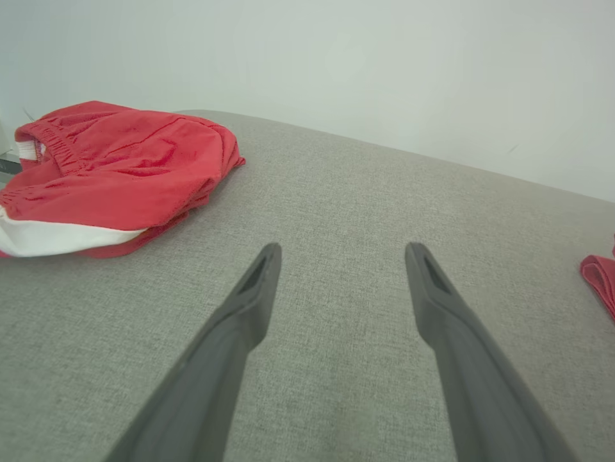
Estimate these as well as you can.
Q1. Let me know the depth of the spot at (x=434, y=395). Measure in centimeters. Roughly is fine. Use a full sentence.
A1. By my estimate, the spot at (x=434, y=395) is 16 centimeters from the camera.

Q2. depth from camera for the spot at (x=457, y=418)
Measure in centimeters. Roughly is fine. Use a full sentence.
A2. From the viewpoint of this photo, the spot at (x=457, y=418) is 6 centimeters away.

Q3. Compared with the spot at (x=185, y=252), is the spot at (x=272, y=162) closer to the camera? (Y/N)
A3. N

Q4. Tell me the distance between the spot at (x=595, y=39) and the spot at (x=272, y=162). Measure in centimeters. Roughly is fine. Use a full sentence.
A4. As the crow flies, the spot at (x=595, y=39) to the spot at (x=272, y=162) is 55 centimeters.

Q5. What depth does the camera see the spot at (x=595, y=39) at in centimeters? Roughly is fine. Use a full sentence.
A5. By my estimate, the spot at (x=595, y=39) is 43 centimeters from the camera.

